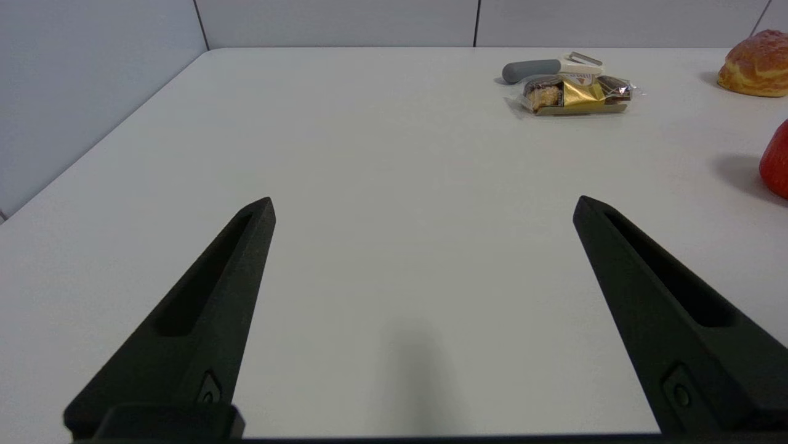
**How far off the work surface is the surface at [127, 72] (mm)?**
35 millimetres

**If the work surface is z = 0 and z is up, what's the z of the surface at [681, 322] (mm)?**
121 millimetres

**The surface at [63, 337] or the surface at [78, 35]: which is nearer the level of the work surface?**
the surface at [63, 337]

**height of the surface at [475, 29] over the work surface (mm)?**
23 millimetres

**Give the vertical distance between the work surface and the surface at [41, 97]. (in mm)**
57 millimetres

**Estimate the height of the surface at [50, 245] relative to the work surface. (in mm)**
0 millimetres

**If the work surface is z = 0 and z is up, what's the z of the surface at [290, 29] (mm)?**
25 millimetres

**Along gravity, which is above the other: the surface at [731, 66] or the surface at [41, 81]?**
the surface at [41, 81]

